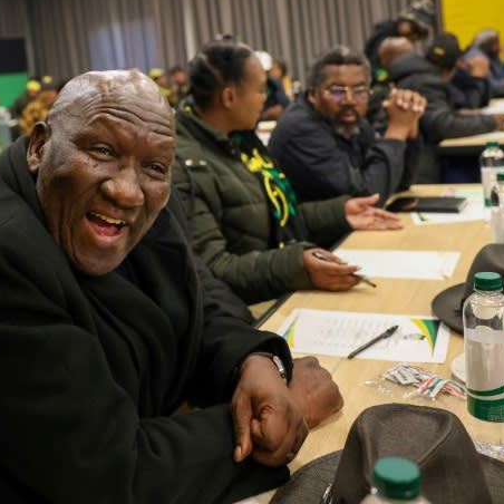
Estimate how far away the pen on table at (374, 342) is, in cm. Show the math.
Edges: (347, 359), (398, 326)
Physical size ≈ 12.4 cm
Size in the image = sqrt((398 - 347)^2 + (359 - 326)^2) = 61 px
Focal length ≈ 760 px
Distance from the camera = focal length * physical size / size in the image = 760 * 12.4 / 61 = 154.5 cm
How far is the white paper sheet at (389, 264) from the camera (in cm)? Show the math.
Edges: (333, 252), (460, 256)
Physical size ≈ 35.0 cm
Size in the image = sqrt((460 - 333)^2 + (256 - 252)^2) = 127 px
Distance from the camera = focal length * physical size / size in the image = 760 * 35.0 / 127 = 209.4 cm
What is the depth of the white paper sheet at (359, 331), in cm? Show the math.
Edges: (278, 330), (449, 341)
Physical size ≈ 36.0 cm
Size in the image = sqrt((449 - 278)^2 + (341 - 330)^2) = 171 px
Distance from the camera = focal length * physical size / size in the image = 760 * 36.0 / 171 = 160.0 cm
